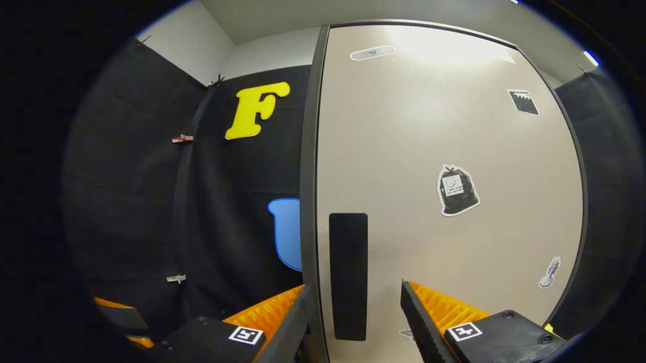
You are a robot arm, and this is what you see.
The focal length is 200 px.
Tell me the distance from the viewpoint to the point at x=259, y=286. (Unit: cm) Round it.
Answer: About 59 cm.
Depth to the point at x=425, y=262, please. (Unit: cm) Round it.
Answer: I'd say 13 cm.
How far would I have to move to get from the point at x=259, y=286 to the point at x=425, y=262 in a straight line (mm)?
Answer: 652 mm or so.
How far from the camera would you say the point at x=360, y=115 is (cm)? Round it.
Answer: Looks like 18 cm.
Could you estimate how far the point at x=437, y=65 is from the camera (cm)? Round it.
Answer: I'd say 17 cm.
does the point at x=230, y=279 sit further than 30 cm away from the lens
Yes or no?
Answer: yes
